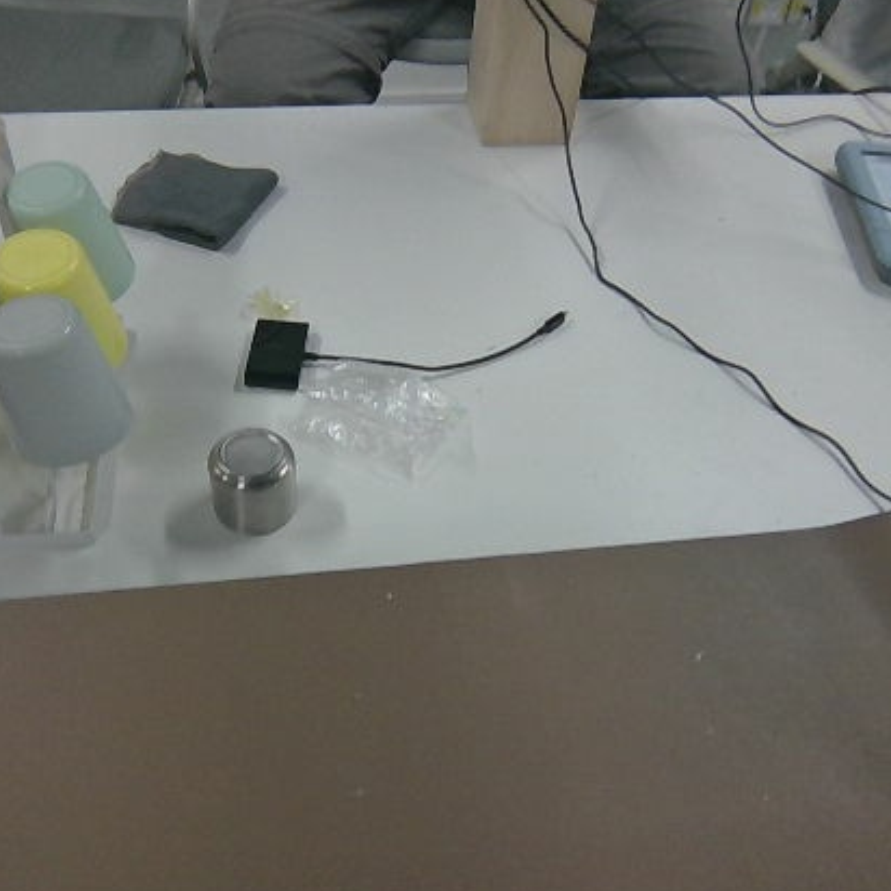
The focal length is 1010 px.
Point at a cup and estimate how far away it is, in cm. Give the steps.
Location: (57, 388)
Endpoints: (25, 297), (86, 462)
Apparent size = √((86 − 25)² + (462 − 297)²) = 176 px
Actual size ≈ 10.3 cm
Distance = focal length × actual size ÷ apparent size = 1010 × 10.3 ÷ 176 = 59.1 cm
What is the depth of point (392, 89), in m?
1.352
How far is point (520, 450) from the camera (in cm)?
76.1
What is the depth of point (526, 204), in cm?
98.3
